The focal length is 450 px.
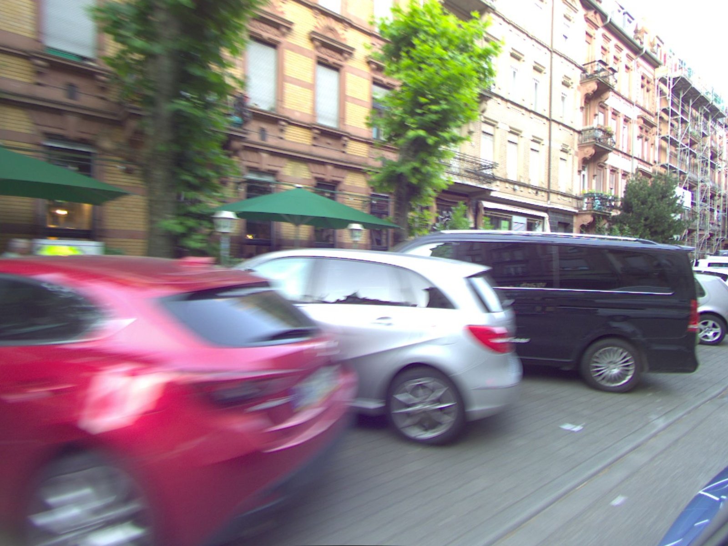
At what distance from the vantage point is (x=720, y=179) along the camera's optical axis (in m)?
42.0

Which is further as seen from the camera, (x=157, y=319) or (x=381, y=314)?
(x=381, y=314)

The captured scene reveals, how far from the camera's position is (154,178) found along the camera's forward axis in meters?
8.21

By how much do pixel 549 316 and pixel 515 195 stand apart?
16.6 m

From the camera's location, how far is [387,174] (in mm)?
11467

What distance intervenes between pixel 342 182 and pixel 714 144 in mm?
45444

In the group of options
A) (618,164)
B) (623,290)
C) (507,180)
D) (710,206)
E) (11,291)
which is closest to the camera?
(11,291)

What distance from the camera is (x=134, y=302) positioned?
2166 mm

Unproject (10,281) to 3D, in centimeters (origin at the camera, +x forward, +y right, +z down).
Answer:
(234, -188, 5)

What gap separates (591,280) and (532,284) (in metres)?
0.68

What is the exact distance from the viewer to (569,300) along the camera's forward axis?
570 centimetres

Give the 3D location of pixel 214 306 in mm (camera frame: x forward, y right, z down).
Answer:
(2349, -787, 172)

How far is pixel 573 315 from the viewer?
570 centimetres

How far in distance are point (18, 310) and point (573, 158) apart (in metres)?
27.4

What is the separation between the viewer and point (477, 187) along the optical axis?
60.6 ft

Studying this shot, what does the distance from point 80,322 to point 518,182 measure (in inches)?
864

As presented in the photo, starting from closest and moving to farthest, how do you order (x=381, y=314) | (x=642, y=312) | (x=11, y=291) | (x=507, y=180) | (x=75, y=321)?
(x=75, y=321) < (x=11, y=291) < (x=381, y=314) < (x=642, y=312) < (x=507, y=180)

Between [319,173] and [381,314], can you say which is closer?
[381,314]

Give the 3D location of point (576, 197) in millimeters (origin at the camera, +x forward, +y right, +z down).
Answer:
(25723, 11934, -4081)

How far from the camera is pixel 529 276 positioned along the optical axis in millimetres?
5570

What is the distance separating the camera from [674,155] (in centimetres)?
3718

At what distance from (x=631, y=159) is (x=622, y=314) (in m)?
30.5

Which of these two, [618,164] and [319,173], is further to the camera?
[618,164]
